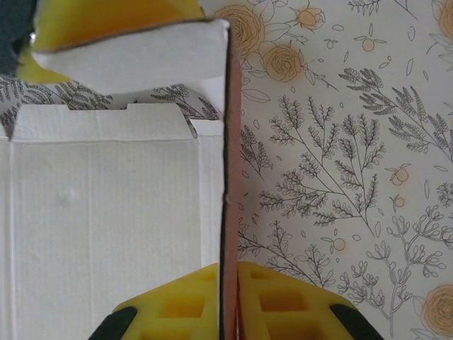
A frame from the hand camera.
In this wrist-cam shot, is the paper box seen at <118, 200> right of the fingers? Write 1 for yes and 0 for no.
0
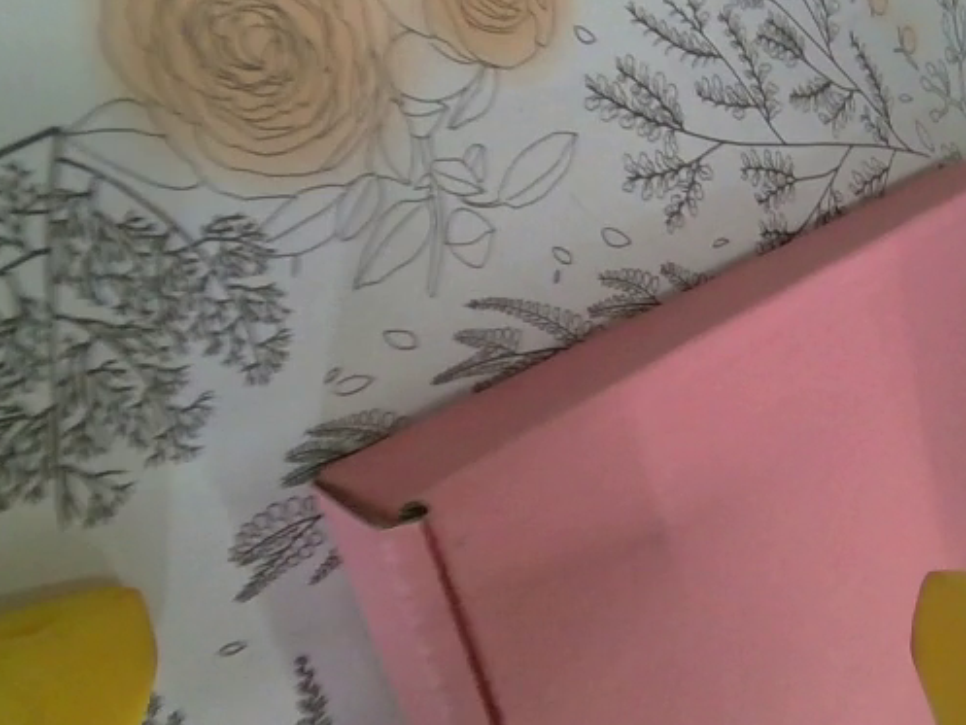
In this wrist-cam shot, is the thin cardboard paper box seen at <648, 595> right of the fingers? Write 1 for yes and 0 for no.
1
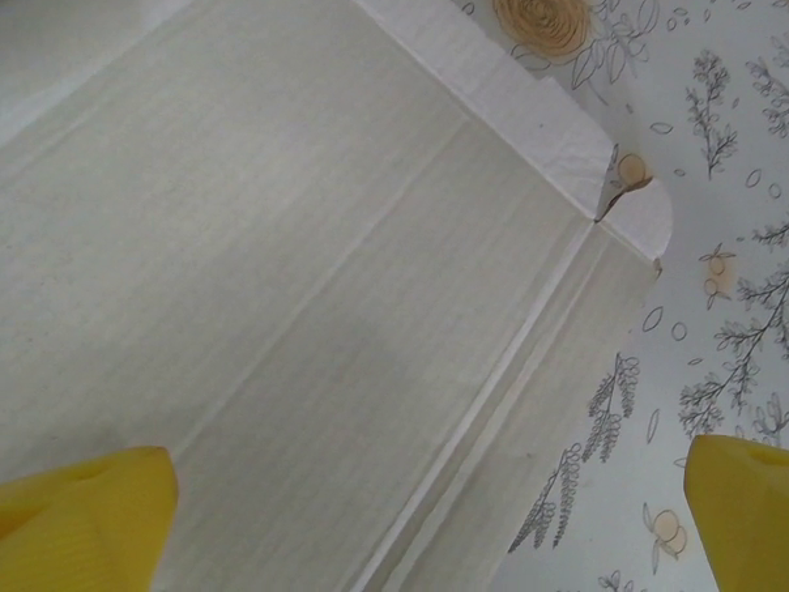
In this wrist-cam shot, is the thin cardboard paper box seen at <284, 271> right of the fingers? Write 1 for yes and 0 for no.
0
